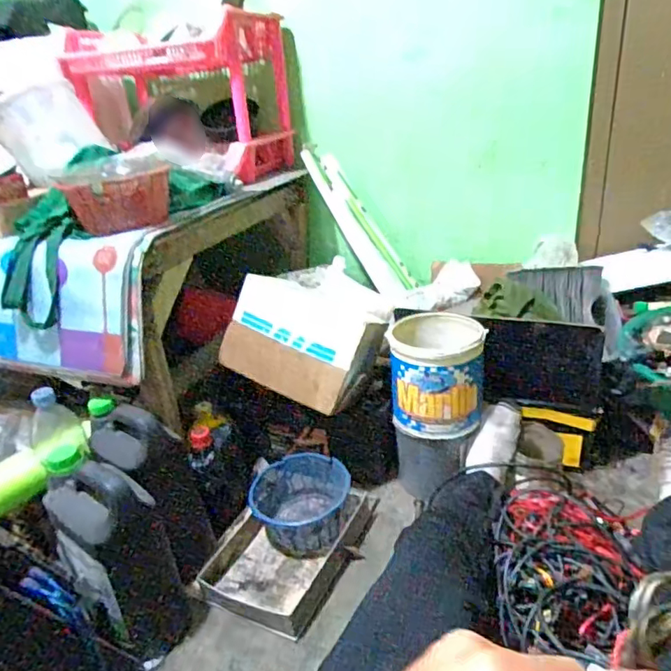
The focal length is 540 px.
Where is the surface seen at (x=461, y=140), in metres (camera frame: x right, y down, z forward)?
(0.309, -0.479, 1.326)

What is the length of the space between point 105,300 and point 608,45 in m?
1.14

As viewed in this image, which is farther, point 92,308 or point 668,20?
point 668,20

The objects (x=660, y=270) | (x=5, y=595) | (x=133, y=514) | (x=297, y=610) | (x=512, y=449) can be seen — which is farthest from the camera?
(x=660, y=270)

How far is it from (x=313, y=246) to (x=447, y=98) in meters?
0.51

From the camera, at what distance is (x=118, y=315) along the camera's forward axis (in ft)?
2.93

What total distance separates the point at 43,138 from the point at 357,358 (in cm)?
78.0

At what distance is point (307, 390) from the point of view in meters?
1.03

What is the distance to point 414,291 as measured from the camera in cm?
135.8

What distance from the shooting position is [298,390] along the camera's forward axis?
1.03 metres

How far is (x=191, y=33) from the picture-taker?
110.5 cm

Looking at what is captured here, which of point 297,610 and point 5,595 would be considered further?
point 297,610

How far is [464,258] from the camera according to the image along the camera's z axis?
1413 mm

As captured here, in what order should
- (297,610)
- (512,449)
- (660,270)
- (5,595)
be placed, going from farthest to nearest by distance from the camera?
(660,270) → (512,449) → (297,610) → (5,595)

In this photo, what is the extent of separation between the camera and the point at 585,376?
107.2 cm

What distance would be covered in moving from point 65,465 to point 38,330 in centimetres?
25.1

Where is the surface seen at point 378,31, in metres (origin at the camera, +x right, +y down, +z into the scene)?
(0.101, -0.718, 1.275)

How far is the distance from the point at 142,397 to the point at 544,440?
0.80 m

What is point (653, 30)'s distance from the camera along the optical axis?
113.3 cm

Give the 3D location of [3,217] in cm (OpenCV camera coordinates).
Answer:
(-59.0, -20.9, 96.0)

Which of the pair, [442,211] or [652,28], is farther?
[442,211]

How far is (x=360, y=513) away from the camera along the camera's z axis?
41.70 inches

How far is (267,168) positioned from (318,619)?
1021 millimetres
